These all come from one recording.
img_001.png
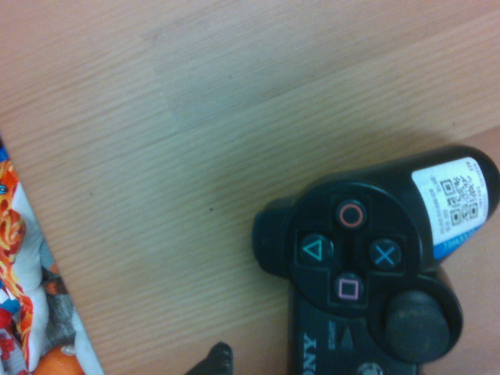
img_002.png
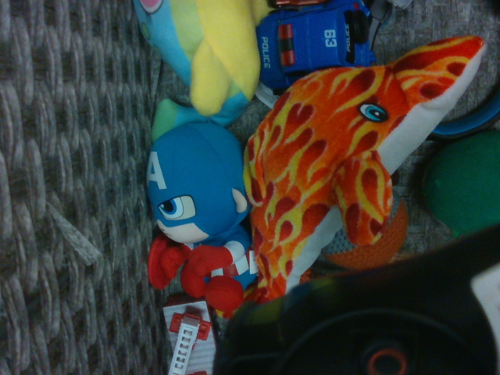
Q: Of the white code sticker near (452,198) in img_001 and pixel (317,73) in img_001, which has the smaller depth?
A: The white code sticker near (452,198) in img_001.
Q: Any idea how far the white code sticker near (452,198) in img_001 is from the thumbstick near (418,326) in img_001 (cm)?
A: About 4 centimetres.
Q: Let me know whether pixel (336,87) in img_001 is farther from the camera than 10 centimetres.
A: Yes.
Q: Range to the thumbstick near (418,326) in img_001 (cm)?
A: About 15 centimetres.
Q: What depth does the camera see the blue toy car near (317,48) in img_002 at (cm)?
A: About 35 centimetres.
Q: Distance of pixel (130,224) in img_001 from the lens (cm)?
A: About 22 centimetres.
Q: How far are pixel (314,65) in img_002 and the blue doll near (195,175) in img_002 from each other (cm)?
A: About 12 centimetres.
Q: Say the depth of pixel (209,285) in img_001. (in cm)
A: About 23 centimetres.
